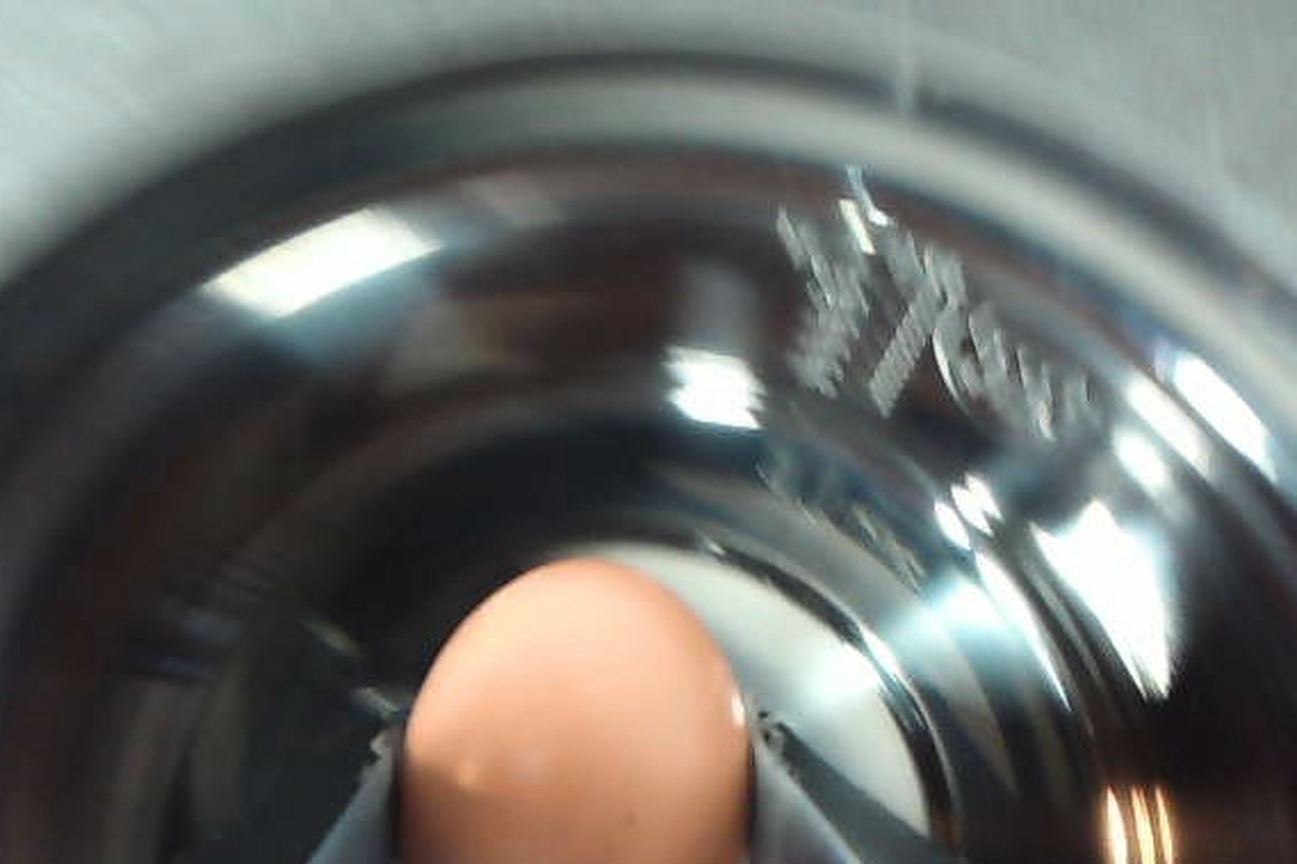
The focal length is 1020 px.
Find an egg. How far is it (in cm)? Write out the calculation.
Location: (575, 757)
Opposite edges: (400, 799), (748, 799)
Span in pixels = 748 - 400 = 348 px
Physical span ~ 4.0 cm
Distance = focal length * physical span / span in pixels = 1020 * 4.0 / 348 = 11.7 cm
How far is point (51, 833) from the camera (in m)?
0.177
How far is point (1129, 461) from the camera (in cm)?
14.5
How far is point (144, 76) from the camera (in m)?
0.326
